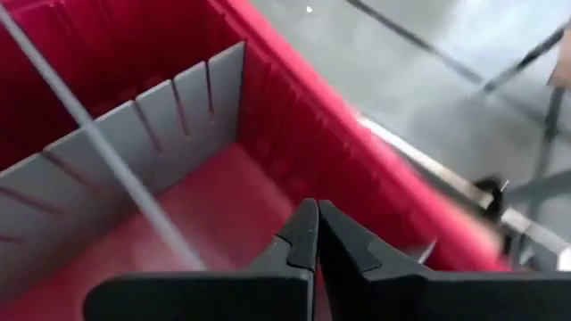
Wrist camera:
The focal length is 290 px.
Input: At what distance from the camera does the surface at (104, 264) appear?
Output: 1.0 feet or so.
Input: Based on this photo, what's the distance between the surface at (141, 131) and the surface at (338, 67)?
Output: Best guess: 4.9 feet.
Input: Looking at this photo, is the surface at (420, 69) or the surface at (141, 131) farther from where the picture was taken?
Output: Farther: the surface at (420, 69)
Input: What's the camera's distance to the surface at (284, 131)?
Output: Somewhere near 0.9 feet.
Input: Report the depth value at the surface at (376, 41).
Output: About 5.8 feet from the camera.
